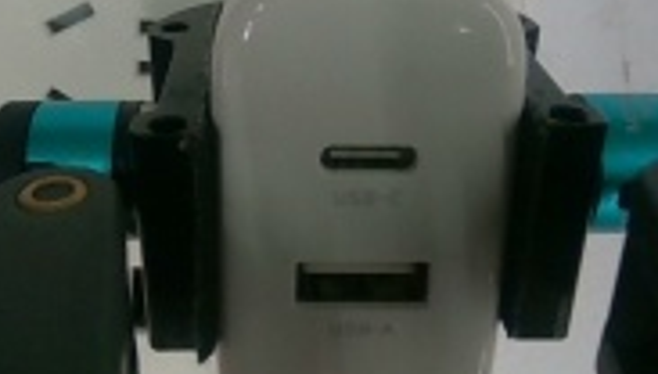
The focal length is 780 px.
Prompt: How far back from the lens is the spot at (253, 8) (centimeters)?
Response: Approx. 8 centimetres

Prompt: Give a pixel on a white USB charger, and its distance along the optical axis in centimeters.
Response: (364, 203), 9 centimetres

